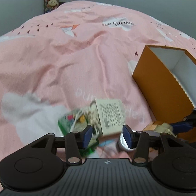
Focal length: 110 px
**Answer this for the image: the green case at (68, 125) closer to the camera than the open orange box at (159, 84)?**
yes

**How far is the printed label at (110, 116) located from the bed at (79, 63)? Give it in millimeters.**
Somewhere around 143 millimeters.

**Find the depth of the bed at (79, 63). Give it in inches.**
Close to 10.2 inches.

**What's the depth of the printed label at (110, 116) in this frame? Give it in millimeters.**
Its depth is about 209 millimeters.

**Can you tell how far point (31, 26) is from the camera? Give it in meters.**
Depth: 0.326 meters.

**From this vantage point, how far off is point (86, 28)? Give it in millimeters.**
415 millimeters, roughly.

